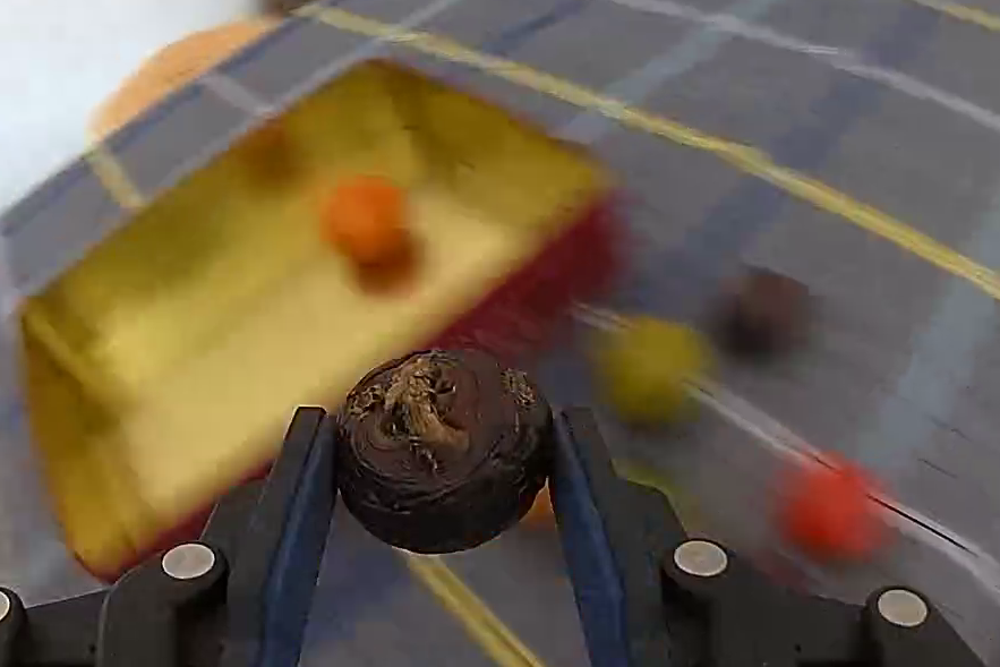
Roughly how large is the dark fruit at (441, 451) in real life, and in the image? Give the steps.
True size ≈ 3.1 cm
Edge pixels: (343, 451), (549, 451)
Apparent size = 549 − 343 = 206 px
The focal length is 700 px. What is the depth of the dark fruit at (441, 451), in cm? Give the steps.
Depth = focal length × true size ÷ apparent size = 700 × 3.1 ÷ 206 = 10.5 cm
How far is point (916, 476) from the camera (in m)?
0.175
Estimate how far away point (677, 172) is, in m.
0.303
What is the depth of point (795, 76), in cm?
32.7
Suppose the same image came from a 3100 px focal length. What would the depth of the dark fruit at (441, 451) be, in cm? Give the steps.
Depth = focal length × true size ÷ apparent size = 3100 × 3.1 ÷ 206 = 46.7 cm
